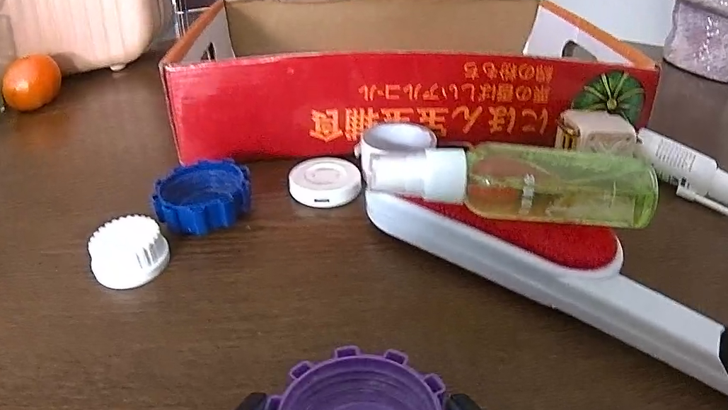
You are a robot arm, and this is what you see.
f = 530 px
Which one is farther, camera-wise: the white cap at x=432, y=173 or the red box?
red box
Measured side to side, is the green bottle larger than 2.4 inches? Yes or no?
No
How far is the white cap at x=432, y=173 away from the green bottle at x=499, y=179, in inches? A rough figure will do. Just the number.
1
